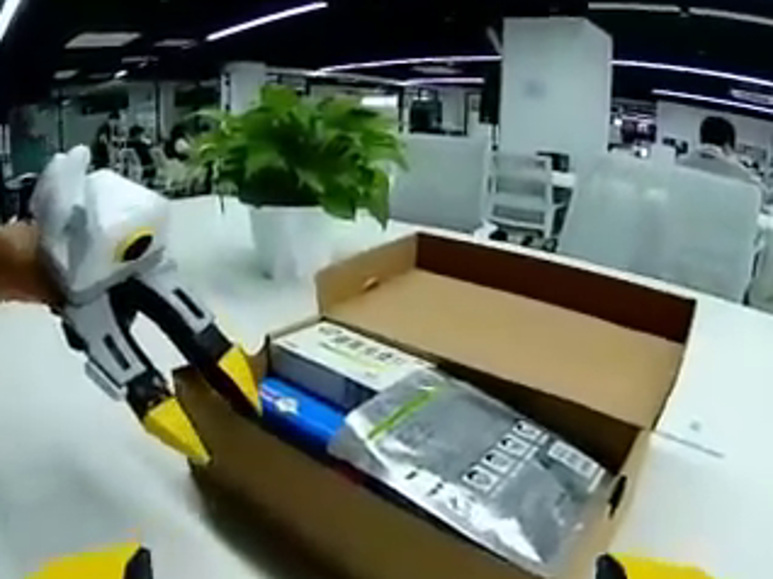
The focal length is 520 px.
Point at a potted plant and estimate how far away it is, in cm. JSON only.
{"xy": [292, 161], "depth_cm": 76.0}
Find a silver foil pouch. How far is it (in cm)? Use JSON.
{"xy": [475, 453], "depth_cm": 29.8}
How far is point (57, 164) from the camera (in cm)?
24.8
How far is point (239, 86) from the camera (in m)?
5.231
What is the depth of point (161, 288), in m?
0.321
